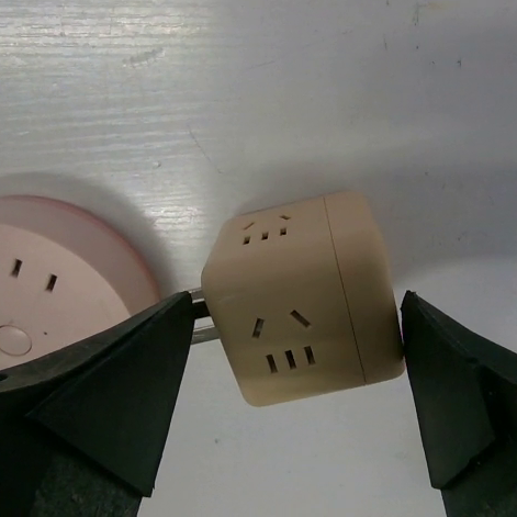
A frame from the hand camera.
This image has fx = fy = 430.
[request] To crop the round pink power strip out of this picture while leaving the beige cube socket adapter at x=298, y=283 in, which edge, right or left, should the crop come from?
[reply] Left
[request] If the aim is to nudge the round pink power strip so it ends up nearer the beige cube socket adapter, should the gripper contact the round pink power strip on its right or left side from the camera's perspective?
[reply] Left
